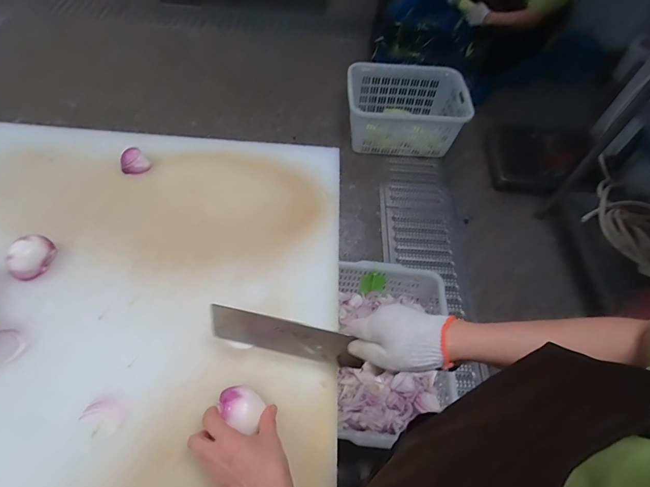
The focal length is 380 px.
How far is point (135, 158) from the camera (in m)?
0.69
